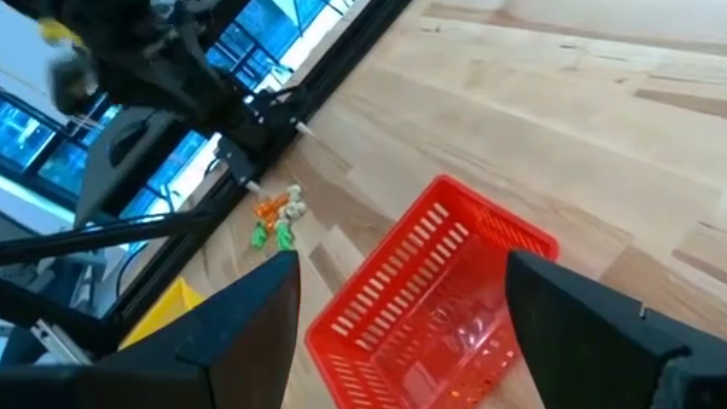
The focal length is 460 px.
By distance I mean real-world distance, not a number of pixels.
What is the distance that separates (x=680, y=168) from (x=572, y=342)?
0.25m

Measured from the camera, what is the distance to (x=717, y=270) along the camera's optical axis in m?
0.23

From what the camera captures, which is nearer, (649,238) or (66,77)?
(649,238)

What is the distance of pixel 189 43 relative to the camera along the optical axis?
18.00 inches

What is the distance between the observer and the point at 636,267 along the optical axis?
0.26 meters

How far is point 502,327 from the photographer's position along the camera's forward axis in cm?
24.3

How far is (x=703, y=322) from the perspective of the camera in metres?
0.23

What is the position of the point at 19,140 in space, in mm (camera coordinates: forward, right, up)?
(2988, -2255, 419)

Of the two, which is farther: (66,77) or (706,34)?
(66,77)

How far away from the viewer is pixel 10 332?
229.3 centimetres

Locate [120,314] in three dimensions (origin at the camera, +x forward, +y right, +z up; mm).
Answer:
(678, -356, -160)

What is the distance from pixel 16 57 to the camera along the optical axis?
2.50m

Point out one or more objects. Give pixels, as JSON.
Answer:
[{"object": "red mesh basket", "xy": [436, 304]}]

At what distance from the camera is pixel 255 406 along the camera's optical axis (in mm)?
76

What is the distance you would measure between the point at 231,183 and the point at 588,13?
48.9cm

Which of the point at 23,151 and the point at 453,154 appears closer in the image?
the point at 453,154

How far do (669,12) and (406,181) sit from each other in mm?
248

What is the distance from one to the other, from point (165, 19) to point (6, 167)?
3357 millimetres
